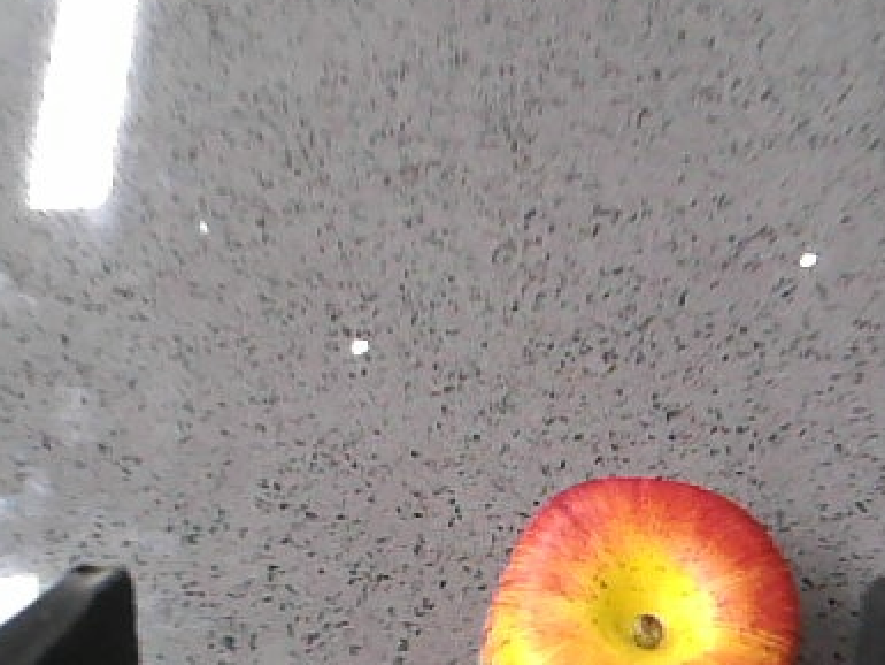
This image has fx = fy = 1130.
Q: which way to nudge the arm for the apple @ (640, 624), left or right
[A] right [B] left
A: [A]
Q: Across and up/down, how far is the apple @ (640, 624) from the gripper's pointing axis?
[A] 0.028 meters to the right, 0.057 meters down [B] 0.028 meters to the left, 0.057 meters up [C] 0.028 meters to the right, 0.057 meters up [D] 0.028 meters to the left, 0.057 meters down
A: [A]
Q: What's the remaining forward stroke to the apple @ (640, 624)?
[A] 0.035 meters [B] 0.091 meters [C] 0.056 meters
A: [B]
